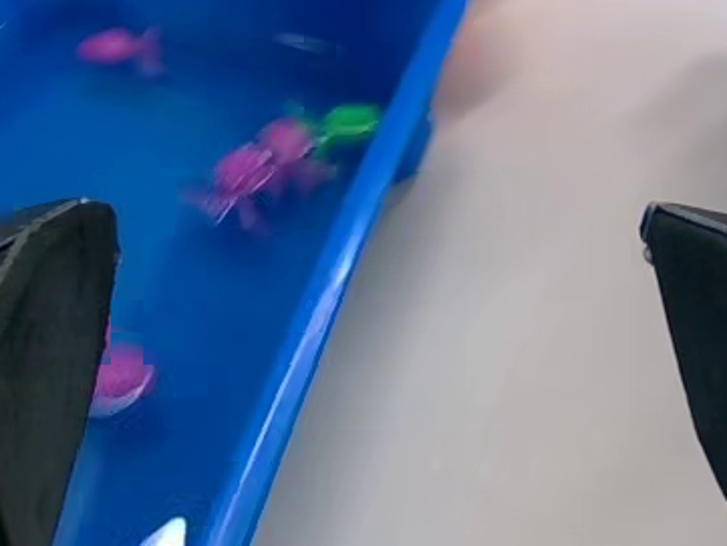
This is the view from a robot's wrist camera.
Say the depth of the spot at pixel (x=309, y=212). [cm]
I'd estimate 29.7 cm.
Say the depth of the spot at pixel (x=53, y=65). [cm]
I'd estimate 33.4 cm.
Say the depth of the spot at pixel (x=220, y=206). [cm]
I'd estimate 29.0 cm.
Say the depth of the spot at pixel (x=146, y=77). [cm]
I'd estimate 33.6 cm.
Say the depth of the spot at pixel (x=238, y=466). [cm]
I'd estimate 17.7 cm.
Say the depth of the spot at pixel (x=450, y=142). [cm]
I'd estimate 35.1 cm.
